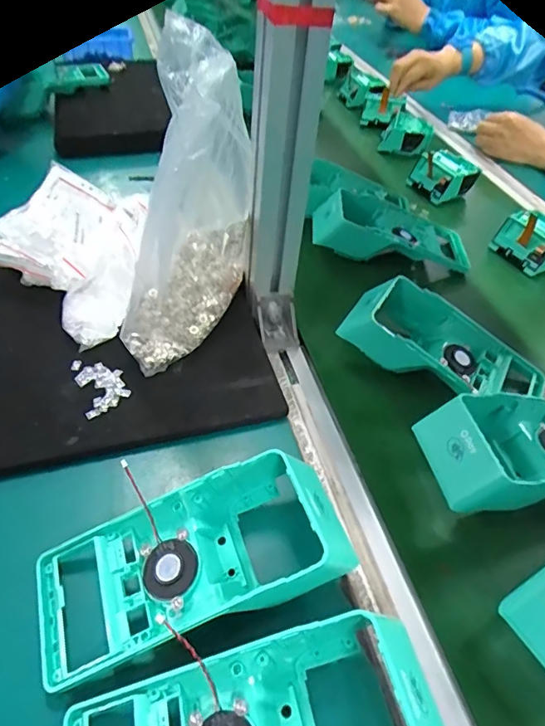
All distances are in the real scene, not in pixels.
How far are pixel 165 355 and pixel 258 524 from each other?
0.549 feet

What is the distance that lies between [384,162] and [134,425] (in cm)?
66.3

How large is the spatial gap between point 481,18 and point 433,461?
1.223 m

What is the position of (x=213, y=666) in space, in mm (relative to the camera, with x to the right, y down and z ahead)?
(-31, 160, 255)

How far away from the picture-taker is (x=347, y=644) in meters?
0.279

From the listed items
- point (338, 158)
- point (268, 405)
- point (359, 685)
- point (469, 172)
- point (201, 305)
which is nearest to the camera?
point (359, 685)

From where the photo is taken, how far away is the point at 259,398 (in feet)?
1.346

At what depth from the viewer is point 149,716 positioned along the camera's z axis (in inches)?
9.80

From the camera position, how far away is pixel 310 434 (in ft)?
1.339

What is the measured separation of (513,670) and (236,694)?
0.570 feet

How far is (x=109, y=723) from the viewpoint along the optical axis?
26.1 centimetres

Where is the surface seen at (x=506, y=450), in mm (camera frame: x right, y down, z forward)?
(194, 73, 408)

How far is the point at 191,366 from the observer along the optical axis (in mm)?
427

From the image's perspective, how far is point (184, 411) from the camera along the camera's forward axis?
1.315 feet

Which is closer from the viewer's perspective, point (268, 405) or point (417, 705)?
point (417, 705)

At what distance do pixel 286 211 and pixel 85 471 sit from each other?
0.865 feet

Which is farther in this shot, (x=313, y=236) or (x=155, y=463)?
(x=313, y=236)

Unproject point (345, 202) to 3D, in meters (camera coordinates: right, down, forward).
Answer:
(0.088, -0.195, 0.592)

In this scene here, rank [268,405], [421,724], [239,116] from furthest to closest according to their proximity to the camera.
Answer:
1. [268,405]
2. [239,116]
3. [421,724]

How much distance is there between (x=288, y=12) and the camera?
12.60 inches

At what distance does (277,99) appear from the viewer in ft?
1.107

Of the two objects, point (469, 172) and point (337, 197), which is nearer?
point (337, 197)

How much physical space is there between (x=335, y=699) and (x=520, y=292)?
0.488m
